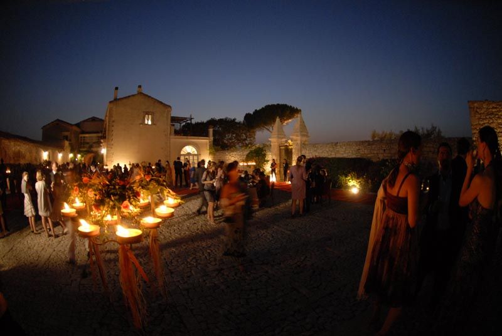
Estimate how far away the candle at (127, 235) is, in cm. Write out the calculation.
Opposite edges: (115, 233), (142, 233)
True span ≈ 32.3 cm
Apparent span = 142 - 115 = 27 px
Focal length ≈ 280 px
Depth = focal length × true span / apparent span = 280 × 32.3 / 27 = 335.0 cm
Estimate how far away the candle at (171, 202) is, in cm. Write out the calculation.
Opposite edges: (164, 200), (180, 204)
True span ≈ 29.1 cm
Apparent span = √((180 - 164)² + (204 - 200)²) = 16 px
Depth = focal length × true span / apparent span = 280 × 29.1 / 16 = 509.2 cm
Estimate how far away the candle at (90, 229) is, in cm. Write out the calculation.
Opposite edges: (77, 229), (100, 229)
True span ≈ 31.6 cm
Apparent span = 100 - 77 = 23 px
Depth = focal length × true span / apparent span = 280 × 31.6 / 23 = 384.7 cm
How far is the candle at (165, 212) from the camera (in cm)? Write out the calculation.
Opposite edges: (154, 211), (174, 211)
True span ≈ 31.0 cm
Apparent span = 174 - 154 = 20 px
Depth = focal length × true span / apparent span = 280 × 31.0 / 20 = 434.0 cm
